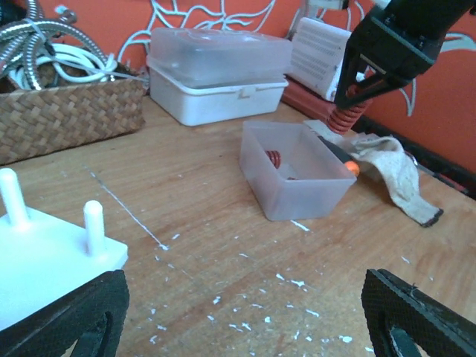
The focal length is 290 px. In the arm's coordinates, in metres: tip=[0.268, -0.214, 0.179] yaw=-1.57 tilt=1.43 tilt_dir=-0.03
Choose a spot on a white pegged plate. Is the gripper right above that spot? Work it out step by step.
White pegged plate: pixel (44, 260)
Going straight down, the gripper lands: below the picture
Offset right in the picture ≈ -0.143 m
Offset up in the picture ≈ 0.104 m
Picture right, in the arm's axes = (cos(yaw), sin(yaw)) = (cos(-1.57), sin(-1.57)) = (0.001, -1.000)
Picture up, in the arm's axes = (-sin(yaw), cos(yaw)) = (1.000, 0.001)
Move = offset right × picture right + offset up × picture up = -0.143 × (0.001, -1.000) + 0.104 × (1.000, 0.001) = (0.104, 0.143) m
Target = tip + move = (0.268, -0.214) + (0.104, 0.143) = (0.372, -0.071) m
Length of the move = √(0.104² + 0.143²) = 0.177 m
Lined up (within 0.02 m)? 0.177 ≥ 0.02, so no
